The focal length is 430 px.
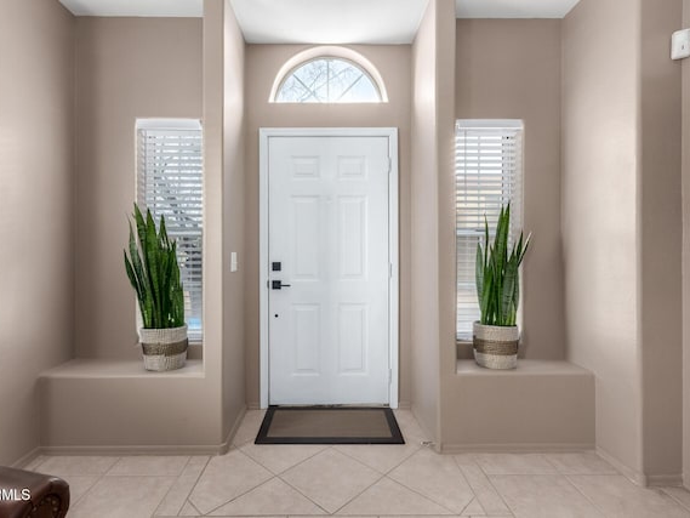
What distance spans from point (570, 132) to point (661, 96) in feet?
2.08

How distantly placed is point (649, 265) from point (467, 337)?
119 cm

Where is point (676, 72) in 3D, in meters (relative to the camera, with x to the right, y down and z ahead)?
(1.66, -0.94, 2.20)

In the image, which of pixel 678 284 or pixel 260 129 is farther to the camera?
pixel 260 129

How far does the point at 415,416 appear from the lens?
304cm

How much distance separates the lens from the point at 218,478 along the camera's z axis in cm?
221

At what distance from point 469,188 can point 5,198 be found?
2761 mm

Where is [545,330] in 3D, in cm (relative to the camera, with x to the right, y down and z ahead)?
(135, 49, 295)

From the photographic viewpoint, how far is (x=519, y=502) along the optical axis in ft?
6.67

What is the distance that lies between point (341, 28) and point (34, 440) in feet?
10.5

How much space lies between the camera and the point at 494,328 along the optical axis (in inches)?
105

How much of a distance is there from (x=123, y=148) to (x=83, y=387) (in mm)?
1559

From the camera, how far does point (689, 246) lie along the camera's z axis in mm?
2177

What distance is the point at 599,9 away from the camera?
253cm

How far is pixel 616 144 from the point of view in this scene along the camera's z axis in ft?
7.71

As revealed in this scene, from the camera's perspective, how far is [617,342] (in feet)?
7.69

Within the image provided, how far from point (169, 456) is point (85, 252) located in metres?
1.45

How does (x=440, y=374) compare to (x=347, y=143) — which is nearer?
(x=440, y=374)

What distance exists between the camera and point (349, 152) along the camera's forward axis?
125 inches

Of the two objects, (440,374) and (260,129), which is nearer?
(440,374)

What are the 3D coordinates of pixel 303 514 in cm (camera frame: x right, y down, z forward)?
(-19, 115, 192)
